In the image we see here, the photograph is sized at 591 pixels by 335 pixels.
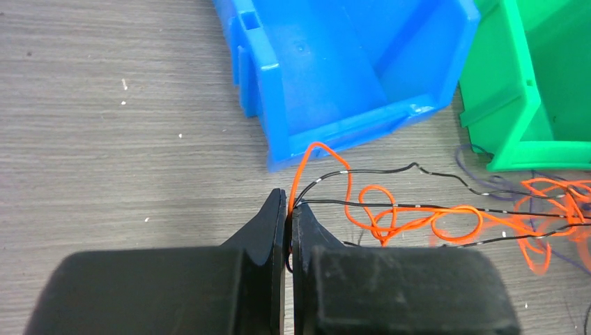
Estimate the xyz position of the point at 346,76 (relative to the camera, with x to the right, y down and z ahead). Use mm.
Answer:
(49, -89, 293)

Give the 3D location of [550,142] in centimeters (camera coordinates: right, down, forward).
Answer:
(22.4, -2.2, 26.1)

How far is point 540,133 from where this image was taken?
1.033ft

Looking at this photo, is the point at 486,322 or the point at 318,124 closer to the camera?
the point at 486,322

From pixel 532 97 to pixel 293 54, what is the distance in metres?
0.201

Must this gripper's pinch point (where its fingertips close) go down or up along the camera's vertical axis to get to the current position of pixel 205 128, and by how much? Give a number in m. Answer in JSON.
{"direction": "up", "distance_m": 0.053}

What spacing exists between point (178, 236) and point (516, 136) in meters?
0.281

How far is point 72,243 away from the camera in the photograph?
0.714 feet

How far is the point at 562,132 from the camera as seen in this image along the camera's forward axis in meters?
0.307

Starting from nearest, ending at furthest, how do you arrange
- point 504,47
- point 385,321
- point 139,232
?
point 385,321
point 139,232
point 504,47

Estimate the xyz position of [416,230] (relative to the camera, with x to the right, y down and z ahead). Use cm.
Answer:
(10.7, 5.5, 26.5)

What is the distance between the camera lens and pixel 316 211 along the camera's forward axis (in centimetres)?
25.5

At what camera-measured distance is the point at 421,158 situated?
0.286 meters

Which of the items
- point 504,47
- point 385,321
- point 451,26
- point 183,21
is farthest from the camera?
point 183,21

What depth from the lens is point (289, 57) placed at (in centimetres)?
28.8

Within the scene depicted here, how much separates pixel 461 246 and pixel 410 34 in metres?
0.187

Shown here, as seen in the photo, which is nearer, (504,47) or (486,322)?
(486,322)

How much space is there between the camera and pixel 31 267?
20.9cm

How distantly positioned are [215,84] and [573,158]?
331 mm

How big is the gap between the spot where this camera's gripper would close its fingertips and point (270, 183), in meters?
0.107

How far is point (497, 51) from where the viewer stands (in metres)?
0.257

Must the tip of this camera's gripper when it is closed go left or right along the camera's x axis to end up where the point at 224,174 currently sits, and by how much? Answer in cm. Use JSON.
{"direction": "left", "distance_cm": 5.5}

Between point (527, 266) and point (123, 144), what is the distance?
37.1 centimetres

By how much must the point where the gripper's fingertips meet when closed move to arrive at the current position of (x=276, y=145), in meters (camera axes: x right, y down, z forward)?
(-0.009, -0.033, 0.045)

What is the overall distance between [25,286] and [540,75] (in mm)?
509

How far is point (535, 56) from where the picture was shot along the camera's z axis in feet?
1.099
